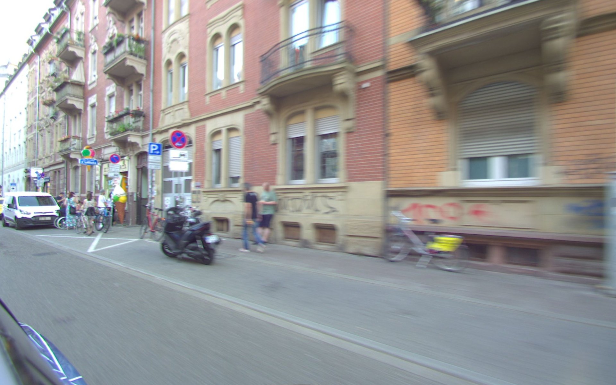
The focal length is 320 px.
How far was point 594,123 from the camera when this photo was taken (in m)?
5.10

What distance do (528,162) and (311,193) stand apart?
16.0 feet

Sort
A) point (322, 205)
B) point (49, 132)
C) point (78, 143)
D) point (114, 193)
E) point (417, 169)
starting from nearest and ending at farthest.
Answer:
point (417, 169), point (322, 205), point (114, 193), point (78, 143), point (49, 132)

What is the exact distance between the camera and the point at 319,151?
8.86 m

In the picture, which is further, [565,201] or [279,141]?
[279,141]

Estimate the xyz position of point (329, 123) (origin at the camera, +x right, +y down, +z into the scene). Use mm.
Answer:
(707, -1786, 8637)

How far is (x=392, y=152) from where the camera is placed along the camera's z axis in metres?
7.30

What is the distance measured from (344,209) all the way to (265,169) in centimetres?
310

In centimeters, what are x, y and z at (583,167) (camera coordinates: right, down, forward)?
(454, -37, 519)

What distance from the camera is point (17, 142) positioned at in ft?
121

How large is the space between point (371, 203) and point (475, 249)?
2342 mm

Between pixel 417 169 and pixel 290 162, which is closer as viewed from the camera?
pixel 417 169

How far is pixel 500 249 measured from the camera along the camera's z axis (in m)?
5.92

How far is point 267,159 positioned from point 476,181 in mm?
5801

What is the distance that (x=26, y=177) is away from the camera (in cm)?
3229

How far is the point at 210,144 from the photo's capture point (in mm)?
12260

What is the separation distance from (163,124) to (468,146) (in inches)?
503

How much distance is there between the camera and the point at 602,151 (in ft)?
16.5

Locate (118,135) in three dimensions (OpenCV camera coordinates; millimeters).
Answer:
(-9232, -2701, 16029)

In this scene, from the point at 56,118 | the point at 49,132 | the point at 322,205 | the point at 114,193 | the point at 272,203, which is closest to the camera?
the point at 322,205

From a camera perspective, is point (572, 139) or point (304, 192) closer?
point (572, 139)

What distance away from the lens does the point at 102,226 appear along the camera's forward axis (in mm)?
13909

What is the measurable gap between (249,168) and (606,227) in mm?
8678
